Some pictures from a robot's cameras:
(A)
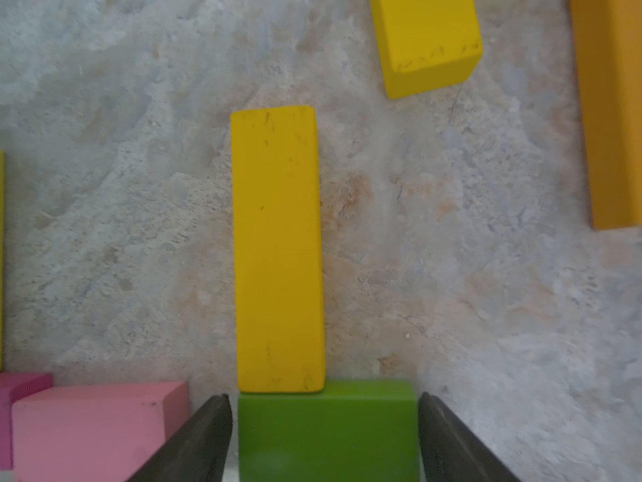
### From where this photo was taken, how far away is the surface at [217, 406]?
The surface at [217, 406] sits about 8.2 centimetres away.

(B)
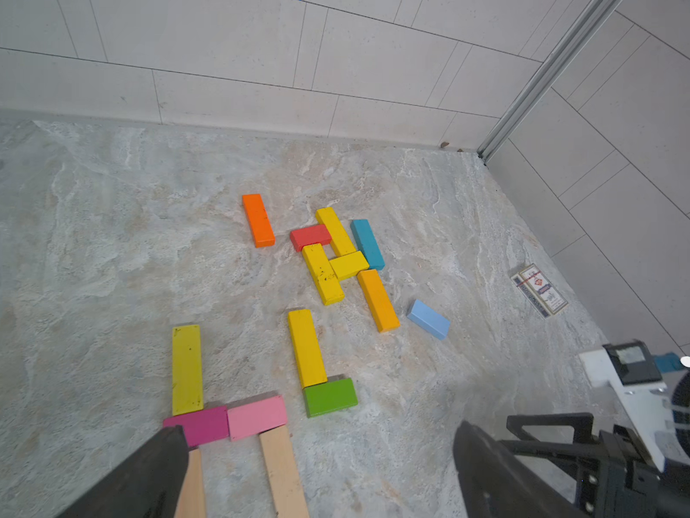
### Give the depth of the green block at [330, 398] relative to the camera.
32.5 centimetres from the camera.

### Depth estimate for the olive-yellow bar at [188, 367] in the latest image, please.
That's 29.4 centimetres.

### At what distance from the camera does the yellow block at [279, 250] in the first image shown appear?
8.6 centimetres from the camera.

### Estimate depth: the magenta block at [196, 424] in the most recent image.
Roughly 27.1 centimetres from the viewpoint.

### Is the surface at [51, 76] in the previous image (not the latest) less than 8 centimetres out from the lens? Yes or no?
no

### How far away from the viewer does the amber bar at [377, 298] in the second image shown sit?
It's roughly 42.1 centimetres from the lens.

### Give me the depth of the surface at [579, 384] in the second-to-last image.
Maybe 8.7 centimetres.

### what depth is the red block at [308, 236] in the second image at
Roughly 43.7 centimetres from the viewpoint.

